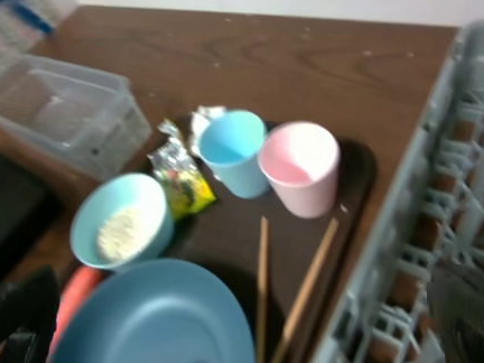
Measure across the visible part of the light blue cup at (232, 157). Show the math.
Physical span ≈ 9.5 cm
Opposite edges: (231, 111), (234, 194)
Span in the image = √((234 - 231)² + (194 - 111)²) = 83 px
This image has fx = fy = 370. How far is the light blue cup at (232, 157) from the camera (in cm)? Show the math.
Depth = focal length · physical span / span in the image = 370 · 9.5 / 83 = 42.3 cm
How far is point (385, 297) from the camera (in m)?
0.32
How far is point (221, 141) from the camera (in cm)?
41.4
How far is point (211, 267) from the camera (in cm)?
39.4
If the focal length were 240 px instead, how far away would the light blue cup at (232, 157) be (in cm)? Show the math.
Depth = focal length · physical span / span in the image = 240 · 9.5 / 83 = 27.5 cm
